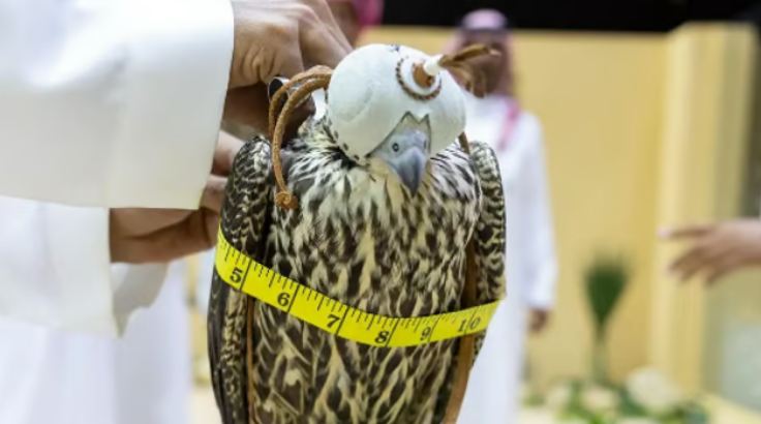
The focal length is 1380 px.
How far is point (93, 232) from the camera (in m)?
0.876
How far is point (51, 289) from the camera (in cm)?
89.8
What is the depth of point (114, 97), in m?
0.750
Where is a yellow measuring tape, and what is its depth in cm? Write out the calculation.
Location: (341, 312)
Opposite edges: (217, 271), (484, 329)
Span in pixels = √((484 - 217)² + (329 - 271)²) = 273 px
Actual span ≈ 14.0 cm
Distance from the camera = focal length · actual span / span in pixels = 1380 · 14.0 / 273 = 70.8 cm
